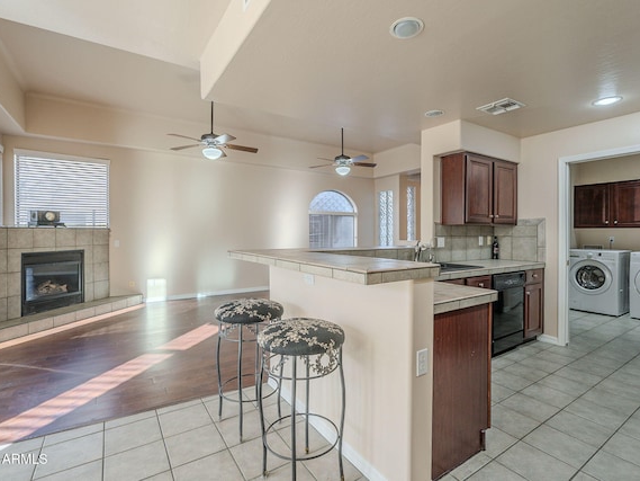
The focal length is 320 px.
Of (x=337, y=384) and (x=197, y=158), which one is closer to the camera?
(x=337, y=384)

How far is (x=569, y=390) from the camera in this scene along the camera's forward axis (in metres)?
2.55

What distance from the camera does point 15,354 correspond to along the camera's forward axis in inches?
134

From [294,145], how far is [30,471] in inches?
243

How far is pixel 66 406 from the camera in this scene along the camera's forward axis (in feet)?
7.87

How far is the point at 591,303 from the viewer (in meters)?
4.89

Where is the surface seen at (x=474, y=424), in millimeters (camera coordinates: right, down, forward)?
(873, 1036, 1813)

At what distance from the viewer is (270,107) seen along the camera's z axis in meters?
2.99

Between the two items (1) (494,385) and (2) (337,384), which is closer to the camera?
(2) (337,384)

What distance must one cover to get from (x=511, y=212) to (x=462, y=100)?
181 centimetres

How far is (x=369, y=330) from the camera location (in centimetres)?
168

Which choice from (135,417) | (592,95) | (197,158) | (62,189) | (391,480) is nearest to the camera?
(391,480)

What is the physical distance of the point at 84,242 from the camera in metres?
5.08

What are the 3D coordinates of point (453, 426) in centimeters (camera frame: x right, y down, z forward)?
(72, 99, 171)

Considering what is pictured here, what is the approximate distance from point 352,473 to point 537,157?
152 inches

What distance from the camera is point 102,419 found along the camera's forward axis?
2222mm

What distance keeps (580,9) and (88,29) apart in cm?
297

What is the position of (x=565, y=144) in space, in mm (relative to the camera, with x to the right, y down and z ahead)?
(2720, -1060, 3533)

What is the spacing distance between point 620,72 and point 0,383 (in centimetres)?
539

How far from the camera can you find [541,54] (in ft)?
6.69

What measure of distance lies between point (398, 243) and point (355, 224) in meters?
1.17

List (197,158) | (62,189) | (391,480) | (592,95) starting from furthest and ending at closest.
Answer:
1. (197,158)
2. (62,189)
3. (592,95)
4. (391,480)

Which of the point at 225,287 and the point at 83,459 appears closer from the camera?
the point at 83,459
